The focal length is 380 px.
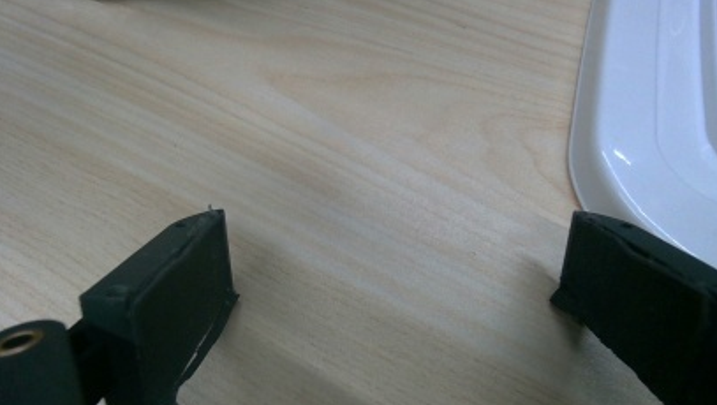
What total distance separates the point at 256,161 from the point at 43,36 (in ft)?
0.350

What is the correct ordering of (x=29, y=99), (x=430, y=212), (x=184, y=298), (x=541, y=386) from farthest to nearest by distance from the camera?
(x=29, y=99) → (x=430, y=212) → (x=541, y=386) → (x=184, y=298)

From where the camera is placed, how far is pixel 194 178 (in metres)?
0.116

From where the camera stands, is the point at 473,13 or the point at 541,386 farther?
the point at 473,13

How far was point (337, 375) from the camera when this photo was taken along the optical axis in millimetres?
90

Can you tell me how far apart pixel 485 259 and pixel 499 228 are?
0.011m

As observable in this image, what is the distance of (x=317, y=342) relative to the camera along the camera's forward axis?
0.093 meters

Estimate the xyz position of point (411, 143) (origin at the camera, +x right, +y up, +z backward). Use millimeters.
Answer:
(17, 19, -121)

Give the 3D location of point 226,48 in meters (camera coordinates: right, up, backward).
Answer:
(-0.049, 0.058, -0.143)

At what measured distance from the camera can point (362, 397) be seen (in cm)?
8.8

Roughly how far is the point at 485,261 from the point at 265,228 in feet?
0.201

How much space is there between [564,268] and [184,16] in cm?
16.1

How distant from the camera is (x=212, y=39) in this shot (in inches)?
5.72

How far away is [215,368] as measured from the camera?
0.298 ft

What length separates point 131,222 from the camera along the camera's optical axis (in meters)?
0.109

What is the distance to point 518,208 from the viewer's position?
4.34 inches

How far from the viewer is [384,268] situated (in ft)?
0.335

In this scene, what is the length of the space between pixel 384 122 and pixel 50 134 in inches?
4.29

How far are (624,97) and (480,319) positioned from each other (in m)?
0.081

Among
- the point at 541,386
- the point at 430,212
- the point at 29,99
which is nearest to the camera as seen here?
the point at 541,386

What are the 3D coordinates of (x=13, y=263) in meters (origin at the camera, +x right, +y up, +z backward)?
(-0.093, -0.016, -0.104)

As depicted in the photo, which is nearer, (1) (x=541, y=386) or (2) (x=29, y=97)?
(1) (x=541, y=386)

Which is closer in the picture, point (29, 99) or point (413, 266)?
point (413, 266)
